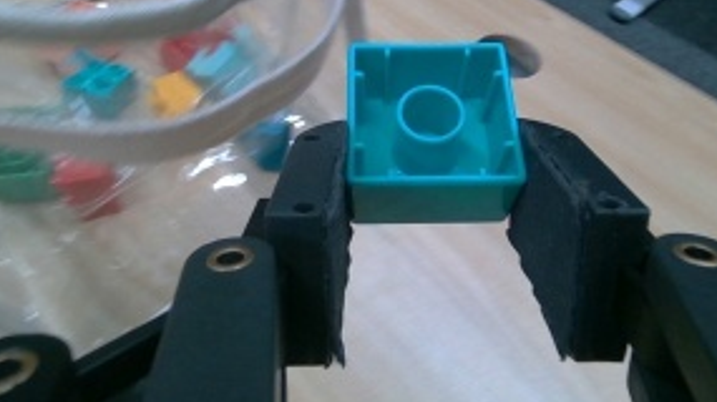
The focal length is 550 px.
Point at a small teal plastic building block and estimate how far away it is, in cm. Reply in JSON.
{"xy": [433, 144], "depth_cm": 9.1}
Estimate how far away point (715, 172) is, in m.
0.355
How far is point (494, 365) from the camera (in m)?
0.253
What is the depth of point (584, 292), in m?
0.073
